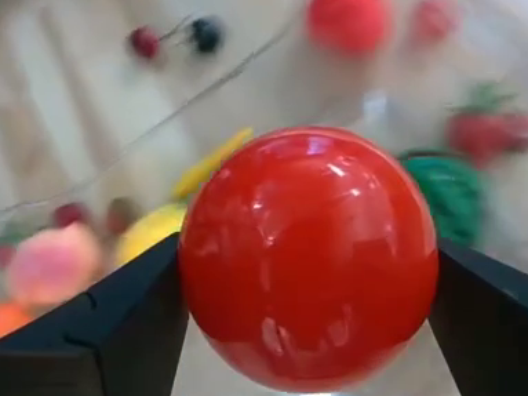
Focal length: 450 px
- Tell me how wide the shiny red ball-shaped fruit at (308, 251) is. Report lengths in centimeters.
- ~5.0 centimeters
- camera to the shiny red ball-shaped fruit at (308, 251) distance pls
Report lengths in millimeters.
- ~79 millimeters
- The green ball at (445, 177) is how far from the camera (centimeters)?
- ~22.0 centimeters
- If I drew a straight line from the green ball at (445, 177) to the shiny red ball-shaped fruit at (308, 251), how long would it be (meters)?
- ~0.161 meters
